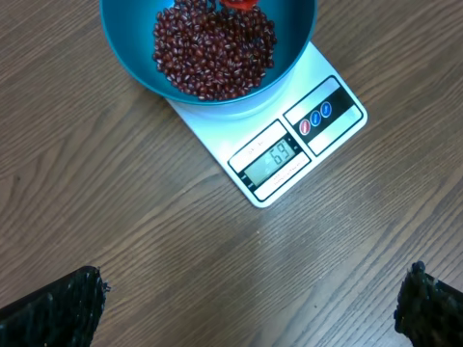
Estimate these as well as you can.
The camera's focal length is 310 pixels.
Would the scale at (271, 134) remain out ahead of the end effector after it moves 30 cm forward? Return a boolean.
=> False
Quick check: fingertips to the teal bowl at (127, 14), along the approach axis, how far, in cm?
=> 22.4 cm
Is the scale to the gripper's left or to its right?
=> Right
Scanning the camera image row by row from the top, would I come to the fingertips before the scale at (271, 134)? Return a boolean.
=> False
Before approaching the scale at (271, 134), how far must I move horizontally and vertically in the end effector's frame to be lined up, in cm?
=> Right: 1.5 cm and down: 3.0 cm
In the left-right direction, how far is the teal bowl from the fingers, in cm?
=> Left: 10.9 cm
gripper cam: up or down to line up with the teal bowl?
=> Up
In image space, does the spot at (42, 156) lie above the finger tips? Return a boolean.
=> True
